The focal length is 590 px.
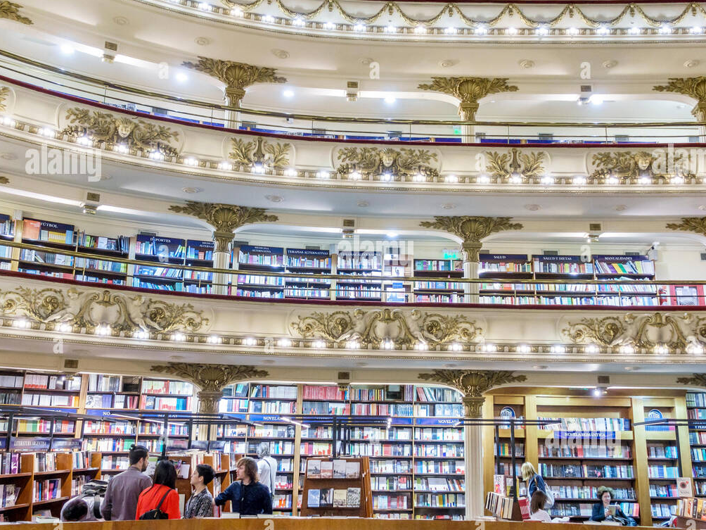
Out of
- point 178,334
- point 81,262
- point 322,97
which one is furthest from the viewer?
point 322,97

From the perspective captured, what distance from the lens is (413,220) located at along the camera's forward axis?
416 inches

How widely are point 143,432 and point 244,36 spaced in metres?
6.91

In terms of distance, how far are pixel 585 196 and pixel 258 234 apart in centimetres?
587

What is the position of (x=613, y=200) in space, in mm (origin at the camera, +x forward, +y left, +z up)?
(9554, -4253, 1042)

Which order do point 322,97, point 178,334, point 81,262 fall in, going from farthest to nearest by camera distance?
point 322,97
point 81,262
point 178,334

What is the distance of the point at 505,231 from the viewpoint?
10.3m

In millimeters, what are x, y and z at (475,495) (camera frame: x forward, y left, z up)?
(8893, -1883, -3537)

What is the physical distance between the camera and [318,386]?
9.91 metres

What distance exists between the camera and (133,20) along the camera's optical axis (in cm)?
1039

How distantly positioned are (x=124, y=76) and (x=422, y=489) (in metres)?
9.22

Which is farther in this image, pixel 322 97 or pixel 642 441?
pixel 322 97

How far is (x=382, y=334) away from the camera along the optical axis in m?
8.50

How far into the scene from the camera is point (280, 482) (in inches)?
367

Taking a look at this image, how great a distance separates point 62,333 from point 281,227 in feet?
14.2

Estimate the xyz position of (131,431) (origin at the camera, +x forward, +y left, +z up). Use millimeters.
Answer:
(9385, 3479, -2620)

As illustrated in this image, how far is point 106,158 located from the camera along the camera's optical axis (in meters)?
8.73

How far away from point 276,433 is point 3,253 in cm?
514

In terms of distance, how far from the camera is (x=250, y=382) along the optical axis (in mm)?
9764

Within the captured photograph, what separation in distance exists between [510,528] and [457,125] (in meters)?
8.94

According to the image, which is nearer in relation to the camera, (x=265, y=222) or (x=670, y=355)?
(x=670, y=355)

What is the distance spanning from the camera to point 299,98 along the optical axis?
39.5 feet

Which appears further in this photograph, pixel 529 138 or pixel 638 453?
pixel 529 138
